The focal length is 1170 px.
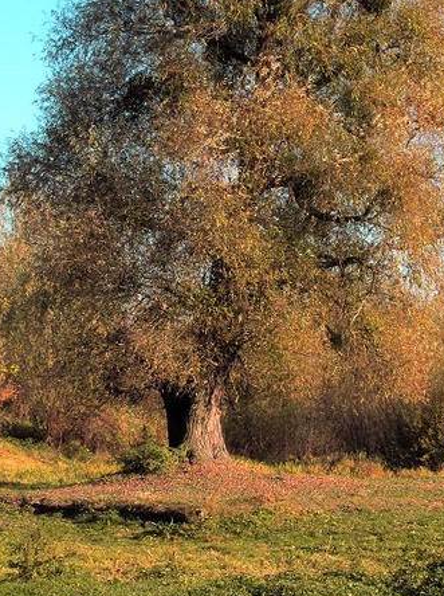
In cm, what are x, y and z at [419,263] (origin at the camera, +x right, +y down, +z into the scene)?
(391, -68, 2302)

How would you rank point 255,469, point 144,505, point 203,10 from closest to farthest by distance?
1. point 144,505
2. point 203,10
3. point 255,469

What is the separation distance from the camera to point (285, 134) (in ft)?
70.1

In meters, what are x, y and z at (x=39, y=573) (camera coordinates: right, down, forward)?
(-2.22, 3.36, 14.41)

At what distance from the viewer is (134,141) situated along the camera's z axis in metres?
22.6

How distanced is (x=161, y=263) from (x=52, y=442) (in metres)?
29.0

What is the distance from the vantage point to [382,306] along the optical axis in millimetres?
23561

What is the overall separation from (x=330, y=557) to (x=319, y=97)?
10436 millimetres

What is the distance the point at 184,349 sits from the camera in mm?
21832

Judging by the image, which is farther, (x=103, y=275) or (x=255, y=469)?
(x=255, y=469)

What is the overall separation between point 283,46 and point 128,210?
4536mm

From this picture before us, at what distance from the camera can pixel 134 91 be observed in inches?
928

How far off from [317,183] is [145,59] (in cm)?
434

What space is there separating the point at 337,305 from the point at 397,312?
1.25 m

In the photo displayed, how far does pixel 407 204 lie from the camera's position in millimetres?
22140

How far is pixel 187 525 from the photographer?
58.6 ft

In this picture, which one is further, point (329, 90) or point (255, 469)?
point (255, 469)

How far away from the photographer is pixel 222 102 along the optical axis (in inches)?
848

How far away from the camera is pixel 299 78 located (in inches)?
888

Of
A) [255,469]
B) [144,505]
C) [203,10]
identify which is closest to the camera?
[144,505]

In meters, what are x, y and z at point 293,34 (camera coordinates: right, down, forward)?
(1.38, -5.12, 22.54)

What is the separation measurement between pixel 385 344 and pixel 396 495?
298 cm
